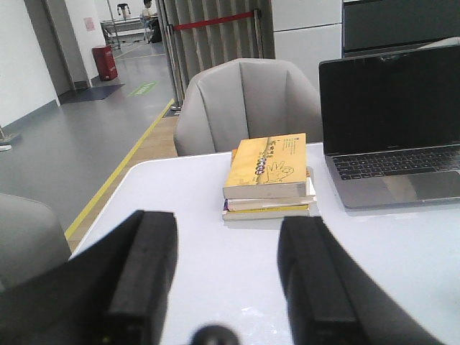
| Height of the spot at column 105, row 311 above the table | 0.316 meters |
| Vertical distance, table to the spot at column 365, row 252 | 0.000 meters |
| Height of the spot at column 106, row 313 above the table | 0.316 meters |
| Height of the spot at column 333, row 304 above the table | 0.312 meters |
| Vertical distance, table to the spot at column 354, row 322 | 0.313 meters |
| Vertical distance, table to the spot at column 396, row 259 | 0.000 meters |
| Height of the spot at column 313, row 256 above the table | 0.310 meters |
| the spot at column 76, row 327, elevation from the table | 0.322 meters |
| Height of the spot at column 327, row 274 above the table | 0.311 meters |
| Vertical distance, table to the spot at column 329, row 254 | 0.309 meters |
